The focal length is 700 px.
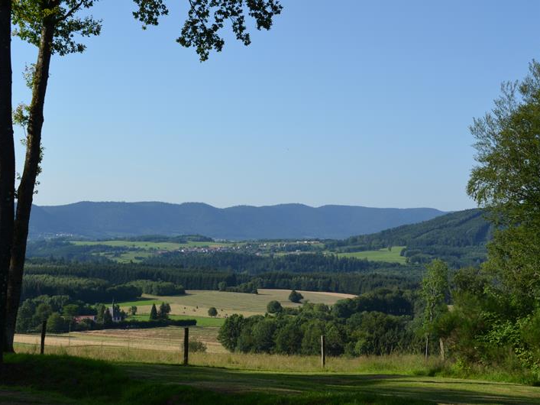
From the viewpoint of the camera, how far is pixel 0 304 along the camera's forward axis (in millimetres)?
18316

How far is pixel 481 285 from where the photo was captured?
58.2 m

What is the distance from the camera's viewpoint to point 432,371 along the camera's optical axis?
30.7 m

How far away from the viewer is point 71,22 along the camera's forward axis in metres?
24.2

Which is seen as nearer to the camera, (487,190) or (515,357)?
(515,357)

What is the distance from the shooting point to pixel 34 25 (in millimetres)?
24358

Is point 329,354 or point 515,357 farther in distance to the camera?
point 329,354

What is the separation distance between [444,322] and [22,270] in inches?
787

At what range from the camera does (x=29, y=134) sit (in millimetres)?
23294

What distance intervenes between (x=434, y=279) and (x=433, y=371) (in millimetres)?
19658

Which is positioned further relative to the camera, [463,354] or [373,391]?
[463,354]

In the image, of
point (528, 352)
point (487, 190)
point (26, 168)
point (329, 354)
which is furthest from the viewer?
point (329, 354)

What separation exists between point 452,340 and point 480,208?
9.19 metres

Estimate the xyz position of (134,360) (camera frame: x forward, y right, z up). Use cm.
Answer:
(2923, -566, -657)

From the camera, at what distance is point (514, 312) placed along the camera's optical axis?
3302 cm

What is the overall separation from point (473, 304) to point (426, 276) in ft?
56.4

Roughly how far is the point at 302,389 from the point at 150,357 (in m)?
14.6

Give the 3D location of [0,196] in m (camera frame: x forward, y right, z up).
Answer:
(18.46, -7.08, 0.17)

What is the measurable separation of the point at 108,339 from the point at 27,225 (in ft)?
162

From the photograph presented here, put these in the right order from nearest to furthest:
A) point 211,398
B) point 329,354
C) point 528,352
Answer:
point 211,398
point 528,352
point 329,354

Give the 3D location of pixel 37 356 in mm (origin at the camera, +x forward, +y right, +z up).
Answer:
(20455, -6782, -4481)

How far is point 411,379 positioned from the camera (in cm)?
2581

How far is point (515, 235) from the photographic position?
36.7 metres
